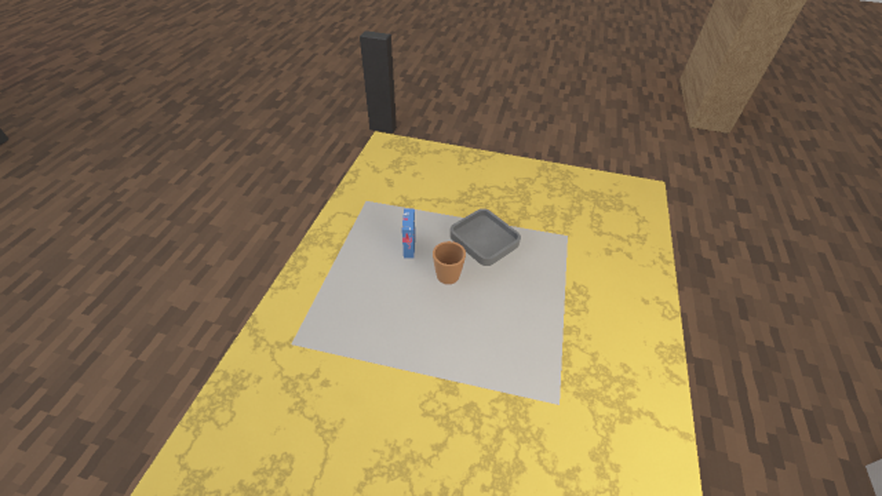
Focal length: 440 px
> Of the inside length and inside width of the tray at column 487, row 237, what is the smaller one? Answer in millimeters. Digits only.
72
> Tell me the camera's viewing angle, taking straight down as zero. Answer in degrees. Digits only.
43
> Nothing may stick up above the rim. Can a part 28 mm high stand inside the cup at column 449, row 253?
Yes.
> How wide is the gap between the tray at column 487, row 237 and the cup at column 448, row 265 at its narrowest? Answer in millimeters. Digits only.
32
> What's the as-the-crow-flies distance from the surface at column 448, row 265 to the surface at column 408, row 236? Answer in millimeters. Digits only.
77
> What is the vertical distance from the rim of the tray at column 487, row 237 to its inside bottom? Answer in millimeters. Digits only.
11
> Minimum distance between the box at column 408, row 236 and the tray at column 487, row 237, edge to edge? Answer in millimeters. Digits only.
54
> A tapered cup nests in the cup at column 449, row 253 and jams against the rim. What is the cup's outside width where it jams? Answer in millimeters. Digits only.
40
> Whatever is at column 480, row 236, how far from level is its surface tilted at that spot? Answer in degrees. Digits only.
0
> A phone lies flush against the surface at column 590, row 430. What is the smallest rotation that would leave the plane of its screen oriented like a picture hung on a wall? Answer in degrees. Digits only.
90
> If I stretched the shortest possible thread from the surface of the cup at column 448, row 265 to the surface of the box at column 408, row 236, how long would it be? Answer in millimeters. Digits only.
37
